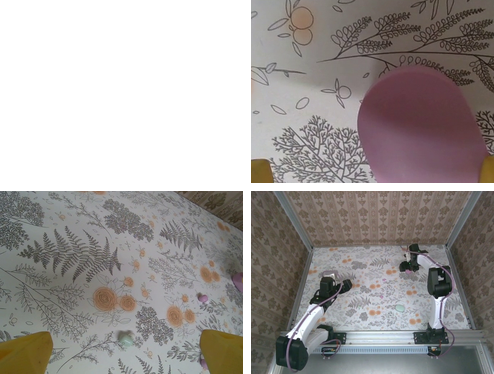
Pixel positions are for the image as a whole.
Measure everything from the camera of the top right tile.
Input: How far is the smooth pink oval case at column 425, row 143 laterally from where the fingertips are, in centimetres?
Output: 1.6cm to the right
